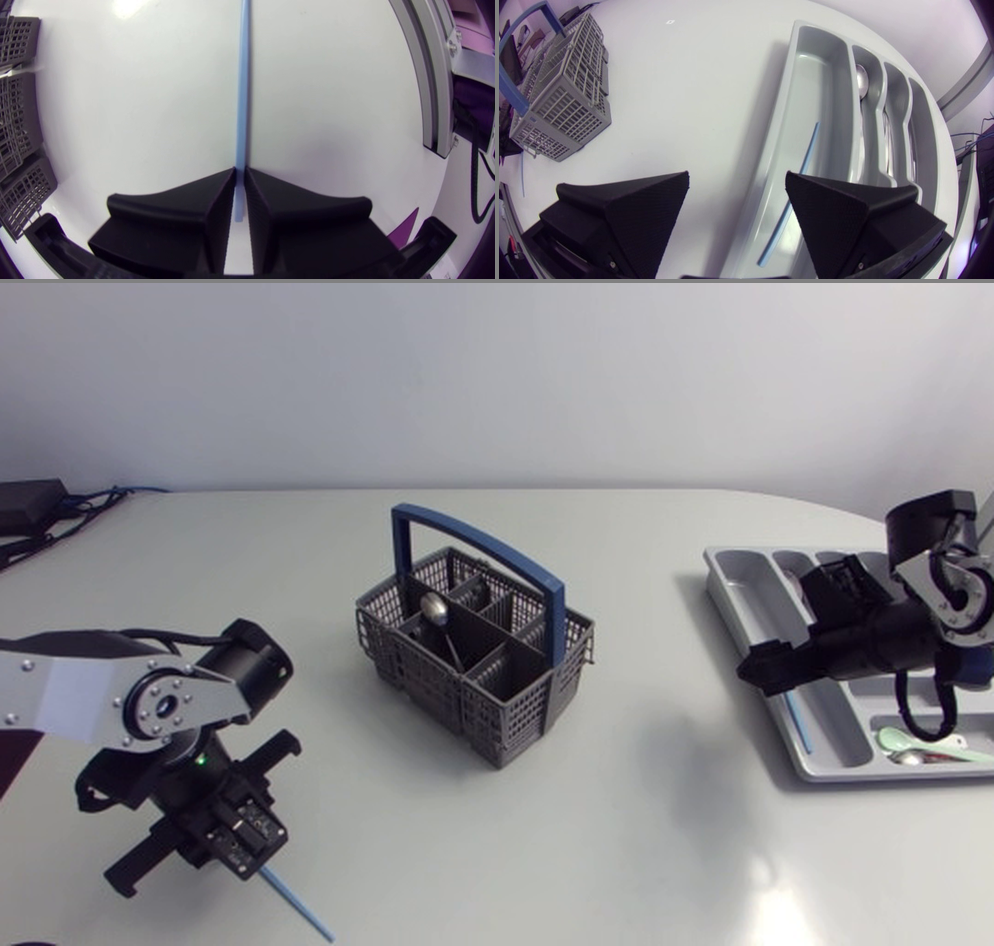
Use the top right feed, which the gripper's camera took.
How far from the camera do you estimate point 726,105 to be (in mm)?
218

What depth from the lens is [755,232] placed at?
15.4 cm

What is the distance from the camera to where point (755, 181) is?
0.134 m

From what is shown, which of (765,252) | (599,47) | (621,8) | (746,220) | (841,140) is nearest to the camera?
(746,220)

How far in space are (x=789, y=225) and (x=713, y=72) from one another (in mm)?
219

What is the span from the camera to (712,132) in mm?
202

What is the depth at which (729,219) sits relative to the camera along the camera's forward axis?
0.161 m

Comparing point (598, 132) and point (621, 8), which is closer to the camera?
point (598, 132)

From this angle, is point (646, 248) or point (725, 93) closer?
point (646, 248)

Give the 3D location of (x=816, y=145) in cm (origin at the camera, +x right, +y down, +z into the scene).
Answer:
(9.2, 1.8, 19.5)

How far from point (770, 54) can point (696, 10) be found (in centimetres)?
22.7

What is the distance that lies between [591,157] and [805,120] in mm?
299

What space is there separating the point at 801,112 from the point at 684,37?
0.245 meters

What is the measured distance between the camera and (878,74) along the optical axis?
19.3cm

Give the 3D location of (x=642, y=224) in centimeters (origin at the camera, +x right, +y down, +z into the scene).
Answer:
(-3.9, 3.7, 5.5)

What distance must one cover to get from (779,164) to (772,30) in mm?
250

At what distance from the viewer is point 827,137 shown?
198 mm

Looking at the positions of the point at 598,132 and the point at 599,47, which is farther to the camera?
the point at 599,47

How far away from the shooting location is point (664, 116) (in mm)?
211

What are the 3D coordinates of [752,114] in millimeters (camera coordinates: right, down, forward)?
(16, -20, 213)

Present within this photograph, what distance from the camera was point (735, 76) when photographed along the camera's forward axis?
23.9 cm

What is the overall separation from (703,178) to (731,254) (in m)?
0.086

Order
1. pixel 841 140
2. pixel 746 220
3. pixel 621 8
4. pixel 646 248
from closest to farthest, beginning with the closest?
1. pixel 646 248
2. pixel 746 220
3. pixel 841 140
4. pixel 621 8
